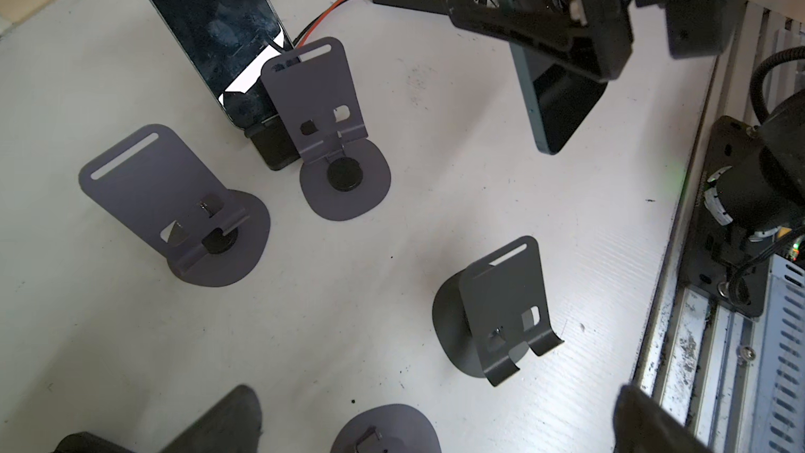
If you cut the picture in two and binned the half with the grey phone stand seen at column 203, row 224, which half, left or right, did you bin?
Left.

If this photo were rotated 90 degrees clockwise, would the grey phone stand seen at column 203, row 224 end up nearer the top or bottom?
Top.

